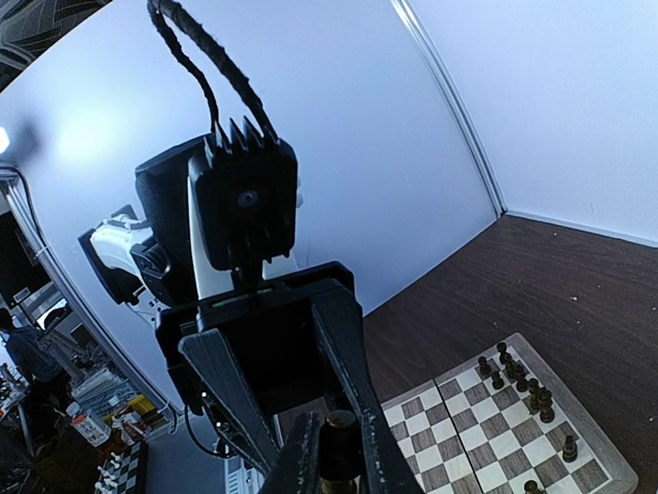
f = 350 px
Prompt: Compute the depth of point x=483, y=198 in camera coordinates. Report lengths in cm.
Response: around 87.4 cm

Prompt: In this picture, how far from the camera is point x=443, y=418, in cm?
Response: around 39.9 cm

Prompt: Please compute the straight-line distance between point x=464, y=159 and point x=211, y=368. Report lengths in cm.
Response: around 85.2 cm

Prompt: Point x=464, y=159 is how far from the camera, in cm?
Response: around 83.8 cm

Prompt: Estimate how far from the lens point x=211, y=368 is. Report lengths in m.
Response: around 0.124 m

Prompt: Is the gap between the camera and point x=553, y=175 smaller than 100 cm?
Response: yep

